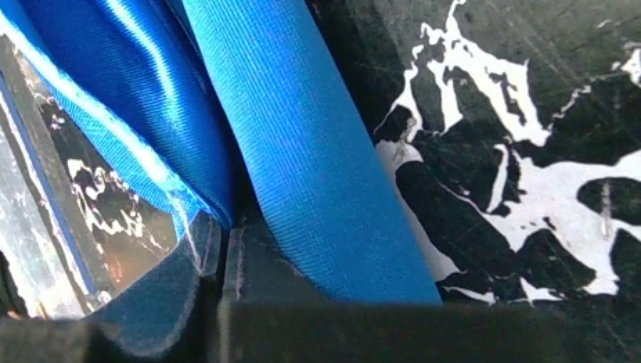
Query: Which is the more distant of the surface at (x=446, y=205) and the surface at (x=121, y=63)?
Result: The surface at (x=121, y=63).
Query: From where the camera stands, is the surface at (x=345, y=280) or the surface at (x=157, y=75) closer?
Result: The surface at (x=345, y=280).
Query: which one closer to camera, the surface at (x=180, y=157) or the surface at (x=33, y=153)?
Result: The surface at (x=180, y=157).
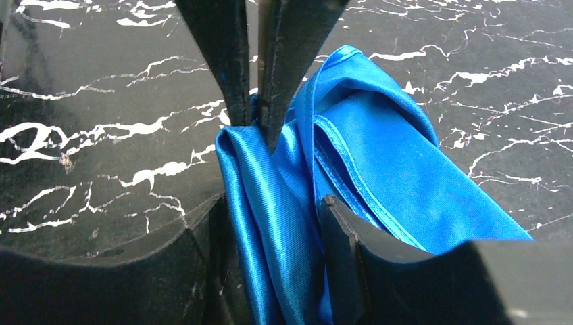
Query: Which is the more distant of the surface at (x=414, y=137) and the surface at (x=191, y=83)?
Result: The surface at (x=191, y=83).
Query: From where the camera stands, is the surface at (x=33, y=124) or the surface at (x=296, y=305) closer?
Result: The surface at (x=296, y=305).
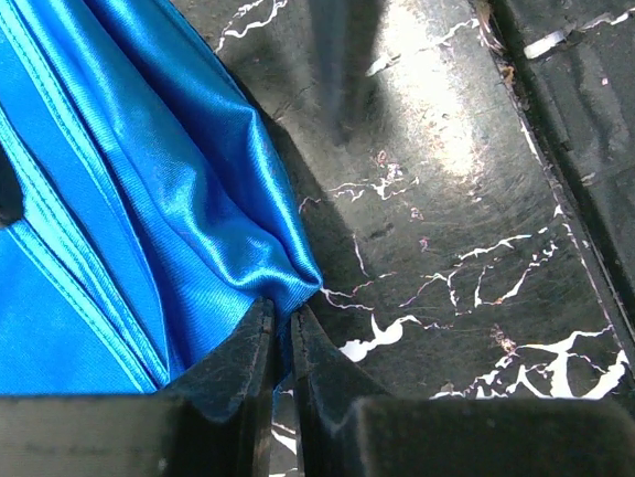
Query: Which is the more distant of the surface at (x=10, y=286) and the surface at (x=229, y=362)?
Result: The surface at (x=10, y=286).
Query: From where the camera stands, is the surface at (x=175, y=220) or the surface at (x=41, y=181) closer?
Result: The surface at (x=175, y=220).
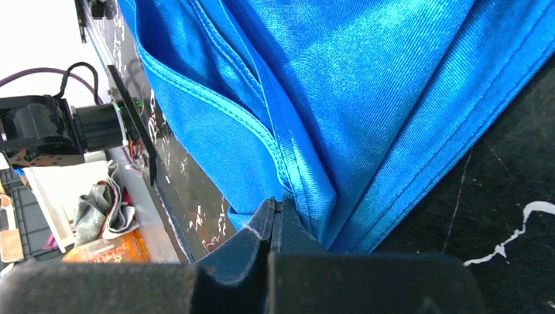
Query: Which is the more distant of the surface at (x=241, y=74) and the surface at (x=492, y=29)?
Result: The surface at (x=241, y=74).
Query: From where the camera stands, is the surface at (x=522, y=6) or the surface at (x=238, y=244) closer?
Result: The surface at (x=522, y=6).
